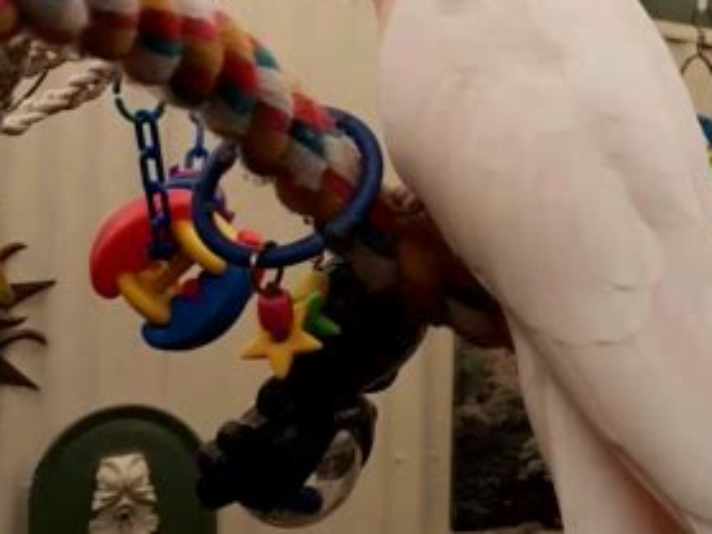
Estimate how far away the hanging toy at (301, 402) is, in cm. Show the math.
Edge pixels: (391, 293), (242, 509)
Physical span ≈ 12.6 cm
Apparent span = √((391 - 242)² + (509 - 293)²) = 262 px
Focal length ≈ 1280 px
Distance = focal length × physical span / apparent span = 1280 × 12.6 / 262 = 61.6 cm
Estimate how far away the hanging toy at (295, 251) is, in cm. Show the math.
Edge pixels: (349, 114), (251, 354)
Physical span ≈ 11.3 cm
Apparent span = √((349 - 251)² + (354 - 114)²) = 259 px
Distance = focal length × physical span / apparent span = 1280 × 11.3 / 259 = 55.8 cm
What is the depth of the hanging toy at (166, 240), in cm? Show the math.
Edge pixels: (115, 91), (207, 347)
Physical span ≈ 13.6 cm
Apparent span = √((207 - 115)² + (347 - 91)²) = 272 px
Distance = focal length × physical span / apparent span = 1280 × 13.6 / 272 = 64.0 cm
